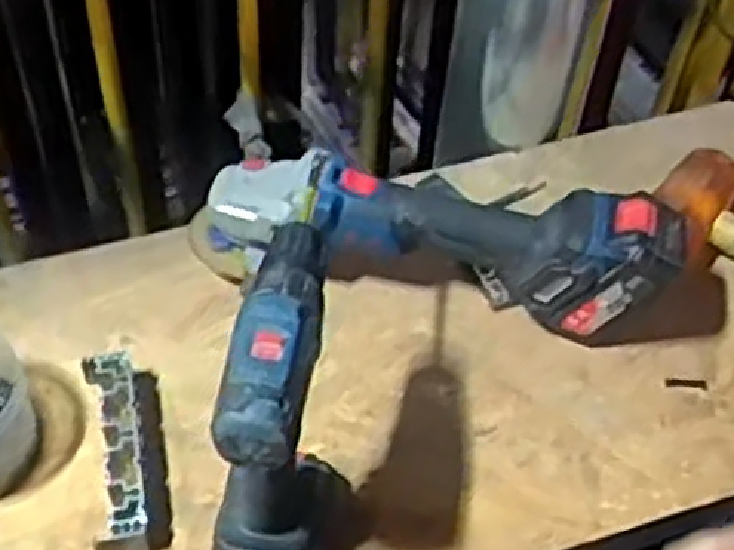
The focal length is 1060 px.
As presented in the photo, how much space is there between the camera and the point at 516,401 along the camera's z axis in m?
0.809

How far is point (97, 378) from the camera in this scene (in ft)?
2.531

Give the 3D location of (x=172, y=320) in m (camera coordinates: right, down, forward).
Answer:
(-0.156, 0.037, 0.841)

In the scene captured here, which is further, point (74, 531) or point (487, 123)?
point (487, 123)

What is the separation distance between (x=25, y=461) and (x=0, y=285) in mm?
173

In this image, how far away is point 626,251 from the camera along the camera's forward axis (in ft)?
2.532

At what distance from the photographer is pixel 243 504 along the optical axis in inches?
26.02

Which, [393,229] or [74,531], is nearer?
[74,531]

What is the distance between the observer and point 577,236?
777 millimetres

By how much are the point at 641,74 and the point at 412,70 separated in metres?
0.547

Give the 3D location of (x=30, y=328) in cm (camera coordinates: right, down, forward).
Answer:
(-26.5, 4.2, 82.1)

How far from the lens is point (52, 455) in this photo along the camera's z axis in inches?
30.21

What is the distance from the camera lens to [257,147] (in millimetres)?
1112

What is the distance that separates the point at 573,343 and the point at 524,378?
2.17 inches

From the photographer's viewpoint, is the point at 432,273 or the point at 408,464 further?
the point at 432,273

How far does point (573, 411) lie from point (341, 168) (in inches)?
10.02

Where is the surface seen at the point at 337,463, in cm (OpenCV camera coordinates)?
(-2.2, 13.9, 77.5)

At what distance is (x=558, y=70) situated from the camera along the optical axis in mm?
1121

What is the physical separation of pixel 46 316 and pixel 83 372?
0.078 metres

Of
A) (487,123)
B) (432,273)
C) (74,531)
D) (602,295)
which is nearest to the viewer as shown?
(74,531)

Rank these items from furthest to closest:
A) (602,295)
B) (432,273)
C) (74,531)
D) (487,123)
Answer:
(487,123), (432,273), (602,295), (74,531)

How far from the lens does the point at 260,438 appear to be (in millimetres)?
542

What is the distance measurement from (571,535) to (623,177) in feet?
1.373
